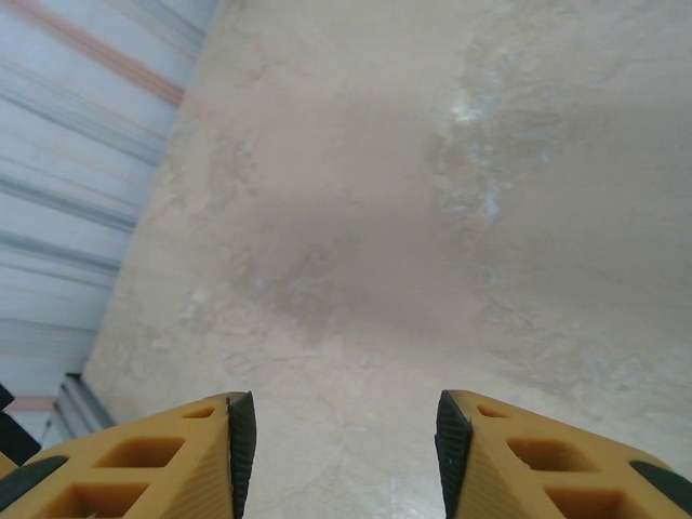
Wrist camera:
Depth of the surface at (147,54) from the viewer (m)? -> 0.659 m
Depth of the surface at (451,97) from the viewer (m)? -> 0.310 m
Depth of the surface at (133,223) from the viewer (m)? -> 0.688 m
